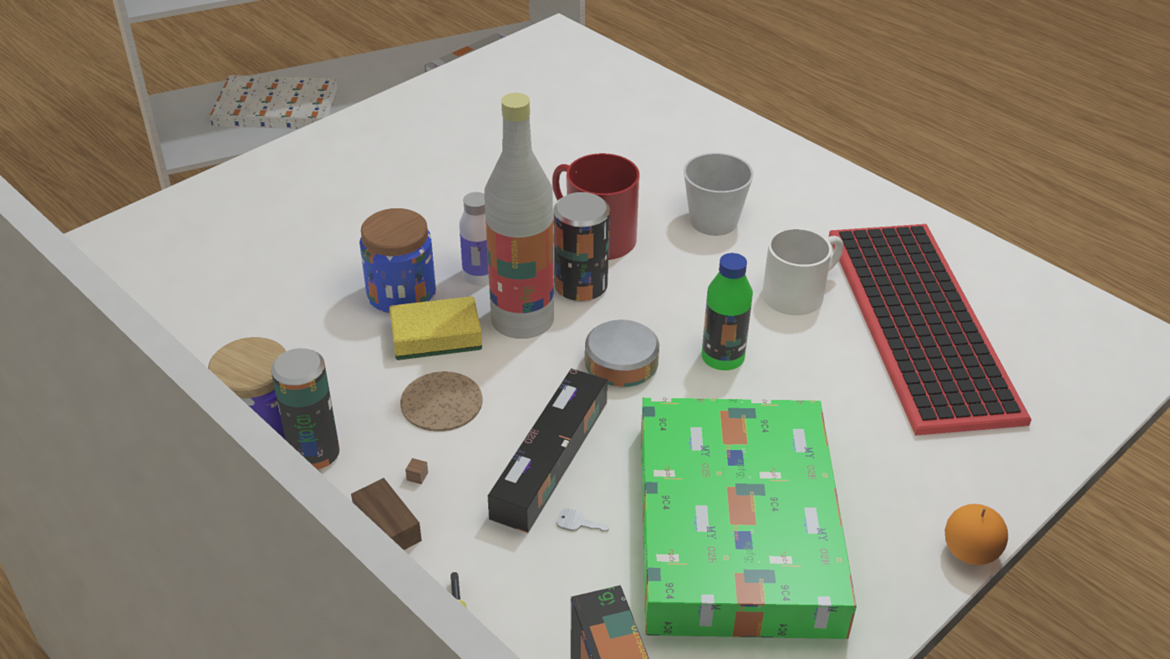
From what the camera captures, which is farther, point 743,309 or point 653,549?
point 743,309

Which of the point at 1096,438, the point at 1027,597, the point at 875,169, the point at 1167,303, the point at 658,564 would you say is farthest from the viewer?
the point at 875,169

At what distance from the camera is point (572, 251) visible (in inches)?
58.77

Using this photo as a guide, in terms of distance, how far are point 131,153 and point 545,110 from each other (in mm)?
1517

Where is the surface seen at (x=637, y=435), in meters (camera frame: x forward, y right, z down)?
(1.381, 0.057, 0.115)

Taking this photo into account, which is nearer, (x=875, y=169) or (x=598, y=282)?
(x=598, y=282)

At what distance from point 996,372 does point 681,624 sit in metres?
0.510

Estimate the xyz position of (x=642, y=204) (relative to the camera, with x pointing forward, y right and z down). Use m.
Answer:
(1.700, 0.077, -0.167)

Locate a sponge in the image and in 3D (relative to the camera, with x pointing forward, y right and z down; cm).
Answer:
(435, 328), at (146.4, -17.2, -0.1)

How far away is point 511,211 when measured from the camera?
137.4 cm

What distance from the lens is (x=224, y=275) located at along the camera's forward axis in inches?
62.23

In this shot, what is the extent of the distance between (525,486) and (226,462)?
1.847 feet

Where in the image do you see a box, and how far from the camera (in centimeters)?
[547, 451], 131.0 centimeters

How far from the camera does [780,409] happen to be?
1.340 m

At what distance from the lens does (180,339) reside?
4.890 feet

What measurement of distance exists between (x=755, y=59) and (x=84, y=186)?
1700 millimetres

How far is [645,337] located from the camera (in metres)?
1.448

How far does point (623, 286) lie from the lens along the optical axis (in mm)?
1571

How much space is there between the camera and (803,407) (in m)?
1.342
